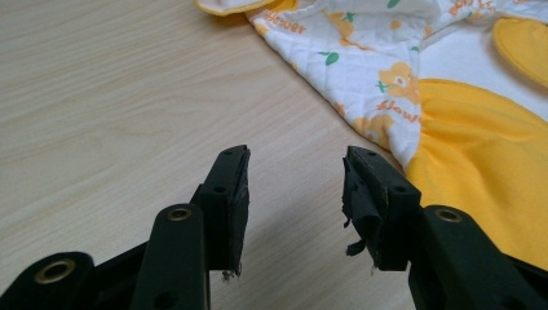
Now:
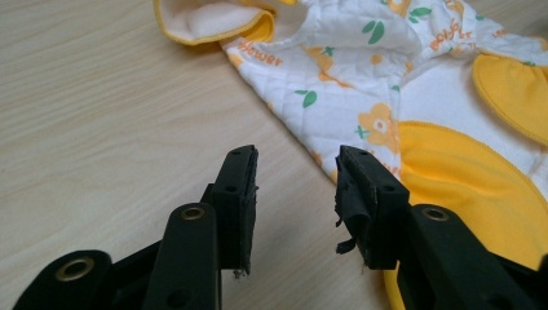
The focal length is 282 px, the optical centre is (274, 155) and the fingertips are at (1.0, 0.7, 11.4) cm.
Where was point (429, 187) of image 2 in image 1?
[450, 132]
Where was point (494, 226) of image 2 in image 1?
[516, 164]
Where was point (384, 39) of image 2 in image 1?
[402, 2]
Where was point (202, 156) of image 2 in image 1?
[232, 110]
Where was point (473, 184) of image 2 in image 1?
[495, 130]
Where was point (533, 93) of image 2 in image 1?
out of view
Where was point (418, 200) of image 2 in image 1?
[438, 144]
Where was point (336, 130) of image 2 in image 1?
[358, 85]
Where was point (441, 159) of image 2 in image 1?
[461, 108]
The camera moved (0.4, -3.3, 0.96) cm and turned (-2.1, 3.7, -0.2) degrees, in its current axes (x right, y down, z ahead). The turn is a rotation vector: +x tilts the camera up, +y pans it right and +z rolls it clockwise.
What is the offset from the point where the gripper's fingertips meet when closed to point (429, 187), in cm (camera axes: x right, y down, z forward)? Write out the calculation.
Match in image 1: (450, 132)
Lens distortion: small
Corrected for the turn = (450, 132) rotated by (2.1, -3.7, 0.2) degrees = (426, 123)
Shift in y = 123 - 187 = -64 px
Pixels from centre = 123 - 155 = -32 px
Depth = (focal length × move down - pixels from centre × move ahead) / shift = (282 × (-3.3) - (-32) × 0.96) / (-64) = (-930.6 - (-30.72)) / (-64) = -899.88 / (-64) = 14.1 cm
Right of the camera ≈ 7.9 cm
Down from the camera ≈ 1.7 cm
From the fingertips = (right, down, depth) - fingertips = (7.9, 1.7, 14.1) - (1.0, 0.7, 11.4) = (6.9, 1.0, 2.7) cm
Would closing now pinch that exact spot? no
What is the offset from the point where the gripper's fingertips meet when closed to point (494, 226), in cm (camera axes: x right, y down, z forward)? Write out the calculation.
Match in image 1: (516, 164)
Lens distortion: small
Corrected for the turn = (516, 164) rotated by (2.1, -3.7, 0.2) degrees = (486, 154)
Shift in y = 154 - 226 = -72 px
Pixels from centre = 154 - 155 = -1 px
Depth = (focal length × move down - pixels from centre × move ahead) / shift = (282 × (-3.3) - (-1) × 0.96) / (-72) = (-930.6 - (-0.96)) / (-72) = -929.64 / (-72) = 12.9 cm
Right of the camera = (x - centre x) × depth / focal length = (494 - 274) × 12.9 / 282 = 10.1 cm
Down from the camera = (y - centre y) × depth / focal length = (226 - 155) × 12.9 / 282 = 3.2 cm
From the fingertips = (right, down, depth) - fingertips = (10.1, 3.2, 12.9) - (1.0, 0.7, 11.4) = (9.1, 2.5, 1.5) cm
Would closing now pinch that exact spot? no
